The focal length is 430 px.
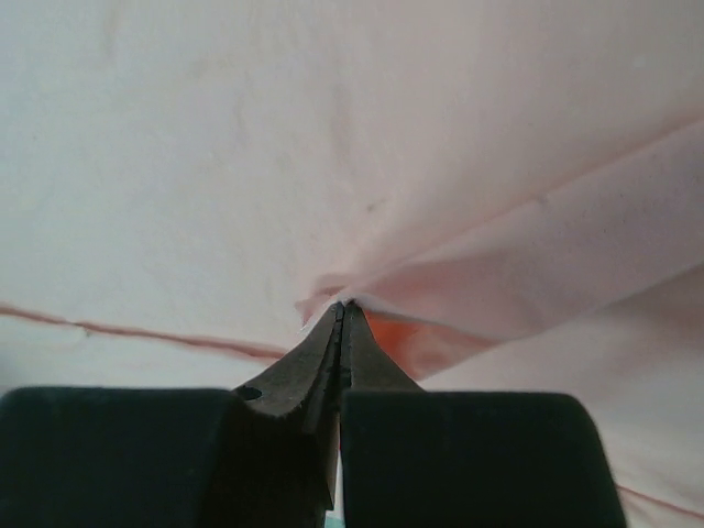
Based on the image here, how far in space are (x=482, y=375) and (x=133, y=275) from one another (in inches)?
7.83

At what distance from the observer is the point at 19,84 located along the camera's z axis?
0.750 ft

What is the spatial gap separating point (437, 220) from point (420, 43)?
0.194ft

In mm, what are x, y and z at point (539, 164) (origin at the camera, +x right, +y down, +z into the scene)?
(56, -31, 136)

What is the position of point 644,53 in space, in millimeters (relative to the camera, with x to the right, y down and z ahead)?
(76, -56, 115)

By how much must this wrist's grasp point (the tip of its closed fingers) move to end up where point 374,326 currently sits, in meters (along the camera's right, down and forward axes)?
(0.011, 0.007, 0.025)

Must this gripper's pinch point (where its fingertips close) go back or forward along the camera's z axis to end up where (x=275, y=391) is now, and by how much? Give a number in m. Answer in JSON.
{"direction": "back", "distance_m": 0.072}

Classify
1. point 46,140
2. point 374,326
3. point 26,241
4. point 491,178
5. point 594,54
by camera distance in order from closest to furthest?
1. point 594,54
2. point 491,178
3. point 374,326
4. point 46,140
5. point 26,241

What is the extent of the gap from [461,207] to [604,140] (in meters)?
0.048

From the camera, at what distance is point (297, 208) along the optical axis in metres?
0.182

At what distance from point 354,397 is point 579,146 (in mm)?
125

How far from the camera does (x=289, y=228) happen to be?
0.616 feet

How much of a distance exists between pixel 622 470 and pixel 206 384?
0.215 metres

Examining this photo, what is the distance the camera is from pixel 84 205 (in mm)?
244

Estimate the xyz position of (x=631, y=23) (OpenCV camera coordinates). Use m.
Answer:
(0.072, -0.063, 0.114)

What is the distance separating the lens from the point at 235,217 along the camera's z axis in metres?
0.198

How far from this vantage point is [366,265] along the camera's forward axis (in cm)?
17.8

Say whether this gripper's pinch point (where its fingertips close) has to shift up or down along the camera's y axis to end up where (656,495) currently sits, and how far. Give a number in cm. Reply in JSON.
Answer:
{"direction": "down", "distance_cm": 7.0}

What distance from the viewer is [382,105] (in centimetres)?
15.0

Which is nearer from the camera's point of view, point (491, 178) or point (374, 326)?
point (491, 178)

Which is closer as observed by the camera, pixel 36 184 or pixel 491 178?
pixel 491 178

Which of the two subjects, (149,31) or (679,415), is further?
(149,31)

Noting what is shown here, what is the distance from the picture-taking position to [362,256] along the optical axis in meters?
0.177

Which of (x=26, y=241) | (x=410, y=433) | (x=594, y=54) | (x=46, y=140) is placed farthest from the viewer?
(x=26, y=241)

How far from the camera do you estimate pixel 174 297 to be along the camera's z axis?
0.240 m

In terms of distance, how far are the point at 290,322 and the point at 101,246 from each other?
0.131m

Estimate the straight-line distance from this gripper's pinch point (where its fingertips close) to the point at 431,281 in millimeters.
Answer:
37
